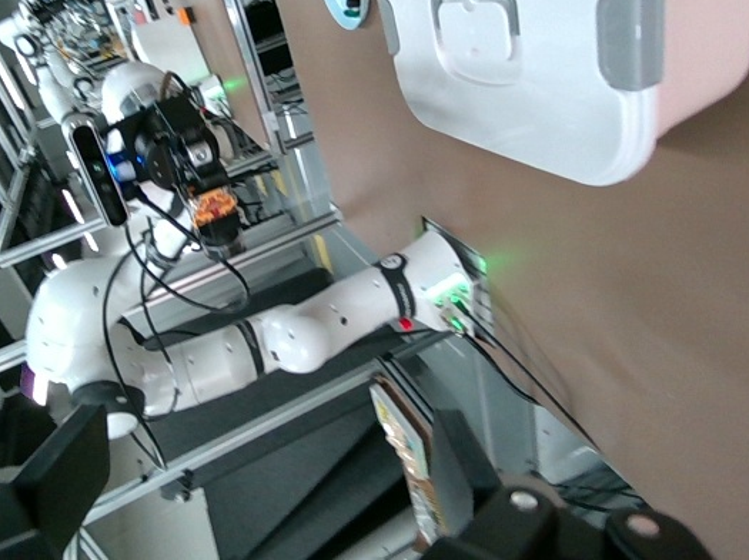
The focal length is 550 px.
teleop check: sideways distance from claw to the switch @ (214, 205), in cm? 6.9 centimeters to the left.
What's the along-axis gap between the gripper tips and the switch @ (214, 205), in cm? 31.2 centimeters.
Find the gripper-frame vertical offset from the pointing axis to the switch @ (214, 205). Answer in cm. 3.6 centimeters up.
